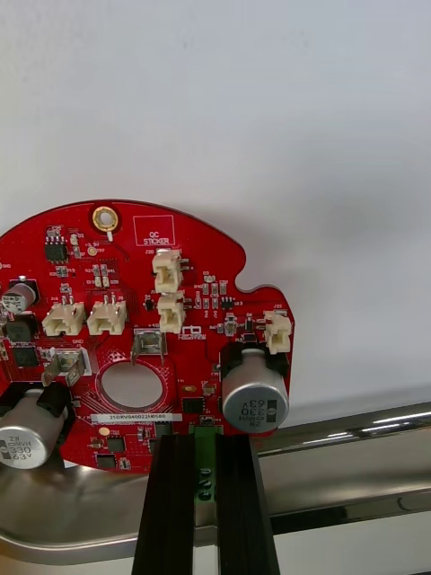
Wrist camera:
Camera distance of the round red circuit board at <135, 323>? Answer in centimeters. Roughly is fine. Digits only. 10
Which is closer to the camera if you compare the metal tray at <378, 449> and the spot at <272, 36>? spot at <272, 36>
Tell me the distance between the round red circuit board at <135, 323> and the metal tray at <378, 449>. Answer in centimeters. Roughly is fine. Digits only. 11
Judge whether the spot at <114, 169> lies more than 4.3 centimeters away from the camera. yep
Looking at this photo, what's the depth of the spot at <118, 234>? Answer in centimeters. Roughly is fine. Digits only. 9
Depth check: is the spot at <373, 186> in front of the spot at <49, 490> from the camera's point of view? yep
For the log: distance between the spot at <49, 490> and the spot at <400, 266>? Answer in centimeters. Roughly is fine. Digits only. 16
